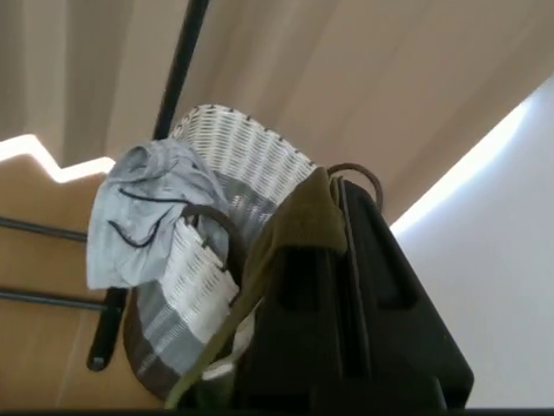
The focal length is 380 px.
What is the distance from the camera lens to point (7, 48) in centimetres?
75.6

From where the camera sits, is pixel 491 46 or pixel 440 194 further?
pixel 440 194

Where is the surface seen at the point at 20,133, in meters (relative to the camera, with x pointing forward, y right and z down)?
(0.912, -0.584, -0.170)

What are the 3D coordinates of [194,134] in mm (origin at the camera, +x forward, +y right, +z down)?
(718, -150, -134)

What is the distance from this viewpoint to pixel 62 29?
742 mm

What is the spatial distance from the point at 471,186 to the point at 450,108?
0.205 meters

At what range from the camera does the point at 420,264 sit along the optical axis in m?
1.034

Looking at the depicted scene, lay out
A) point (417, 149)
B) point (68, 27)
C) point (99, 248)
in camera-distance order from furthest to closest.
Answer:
point (417, 149) > point (68, 27) > point (99, 248)

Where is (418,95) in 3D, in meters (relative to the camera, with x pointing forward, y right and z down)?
(0.894, 0.340, -0.268)

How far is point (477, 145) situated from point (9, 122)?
3.597 ft

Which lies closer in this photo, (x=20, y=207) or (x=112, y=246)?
(x=112, y=246)

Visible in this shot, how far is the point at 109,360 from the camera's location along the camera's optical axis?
0.738 metres

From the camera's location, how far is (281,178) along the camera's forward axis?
0.709m

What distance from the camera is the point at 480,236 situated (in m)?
0.893

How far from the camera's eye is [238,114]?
2.267 feet

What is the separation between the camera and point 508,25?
0.745 metres

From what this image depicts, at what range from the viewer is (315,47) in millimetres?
832

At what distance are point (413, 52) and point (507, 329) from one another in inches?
25.52

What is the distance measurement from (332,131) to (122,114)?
50.9 centimetres

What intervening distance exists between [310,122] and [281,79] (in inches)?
5.77

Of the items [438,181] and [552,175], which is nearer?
[552,175]

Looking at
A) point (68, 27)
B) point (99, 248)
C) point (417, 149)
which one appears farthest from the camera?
point (417, 149)

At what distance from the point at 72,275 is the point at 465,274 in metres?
0.885
